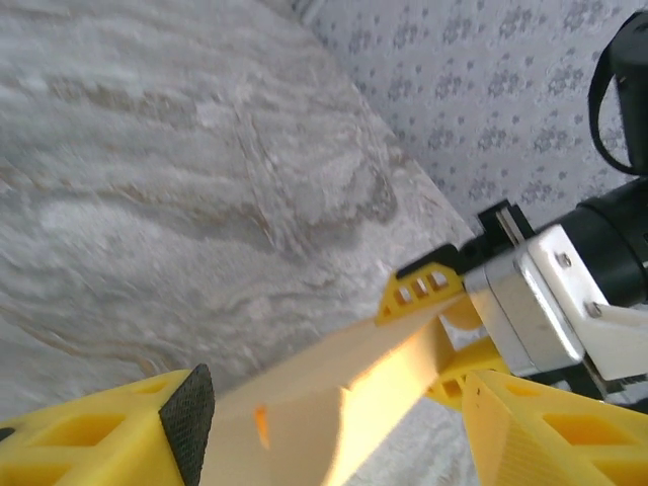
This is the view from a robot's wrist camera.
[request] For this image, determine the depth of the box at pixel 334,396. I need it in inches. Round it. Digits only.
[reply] 5
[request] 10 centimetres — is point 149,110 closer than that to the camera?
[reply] No
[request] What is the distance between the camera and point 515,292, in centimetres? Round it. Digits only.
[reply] 14
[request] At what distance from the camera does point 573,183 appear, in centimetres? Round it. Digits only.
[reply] 62
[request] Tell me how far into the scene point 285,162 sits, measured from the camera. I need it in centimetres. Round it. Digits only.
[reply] 42
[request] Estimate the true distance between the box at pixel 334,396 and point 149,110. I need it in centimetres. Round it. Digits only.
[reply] 31
